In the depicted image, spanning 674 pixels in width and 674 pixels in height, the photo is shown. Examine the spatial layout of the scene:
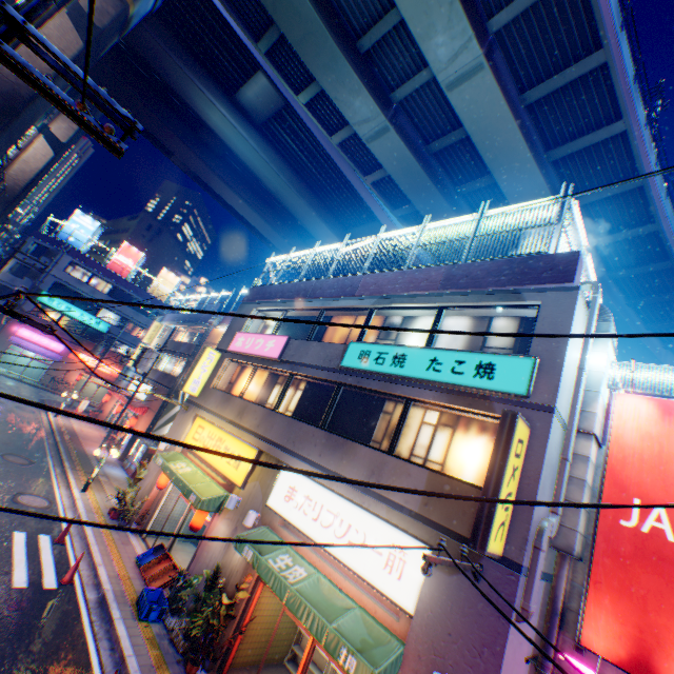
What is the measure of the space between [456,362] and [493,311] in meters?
1.98

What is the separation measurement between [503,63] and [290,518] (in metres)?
20.4

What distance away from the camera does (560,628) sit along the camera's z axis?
6621 mm

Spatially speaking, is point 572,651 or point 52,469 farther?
point 52,469

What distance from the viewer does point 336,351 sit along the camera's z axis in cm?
1201

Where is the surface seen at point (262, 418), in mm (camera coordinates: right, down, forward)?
(-2799, 3077, 12703)

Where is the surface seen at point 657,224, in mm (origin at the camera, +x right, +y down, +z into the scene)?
(18005, -6297, 18922)

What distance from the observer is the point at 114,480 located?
19.4 m

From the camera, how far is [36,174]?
82.2 ft

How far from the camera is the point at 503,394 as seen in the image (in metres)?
7.53

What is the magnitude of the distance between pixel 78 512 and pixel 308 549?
1152 cm

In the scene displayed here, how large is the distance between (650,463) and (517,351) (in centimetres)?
330

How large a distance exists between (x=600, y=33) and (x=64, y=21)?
22733mm

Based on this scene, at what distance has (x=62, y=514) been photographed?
1372 centimetres

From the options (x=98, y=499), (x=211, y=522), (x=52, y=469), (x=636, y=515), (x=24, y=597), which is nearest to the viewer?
(x=636, y=515)

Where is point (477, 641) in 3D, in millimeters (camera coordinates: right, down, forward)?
(2407, 5220, 5770)

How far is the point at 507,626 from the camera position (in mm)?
5641

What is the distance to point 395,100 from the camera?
18.4 meters

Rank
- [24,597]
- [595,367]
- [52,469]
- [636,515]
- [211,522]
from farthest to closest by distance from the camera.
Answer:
[52,469]
[211,522]
[24,597]
[595,367]
[636,515]

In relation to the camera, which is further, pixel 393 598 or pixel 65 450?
pixel 65 450

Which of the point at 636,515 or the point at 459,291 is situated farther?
the point at 459,291

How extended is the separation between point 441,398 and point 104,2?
77.2ft

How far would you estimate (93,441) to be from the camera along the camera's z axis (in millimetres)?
25422
